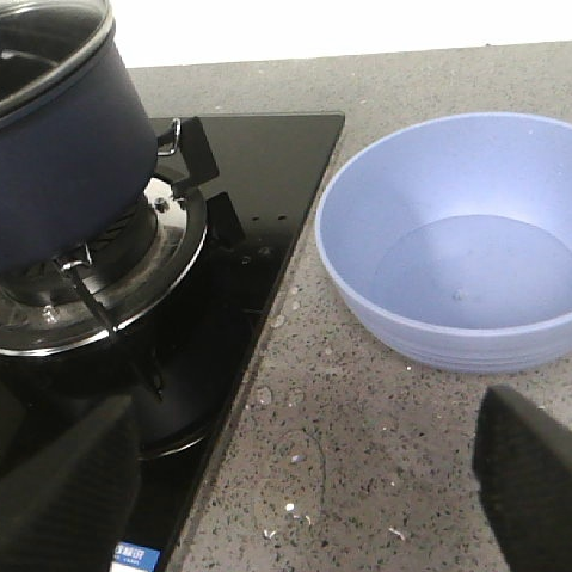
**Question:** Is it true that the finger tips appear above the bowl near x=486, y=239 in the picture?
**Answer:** no

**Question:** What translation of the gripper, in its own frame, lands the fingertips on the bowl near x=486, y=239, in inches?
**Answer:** right 3.9 inches, then down 1.0 inches, then forward 8.3 inches

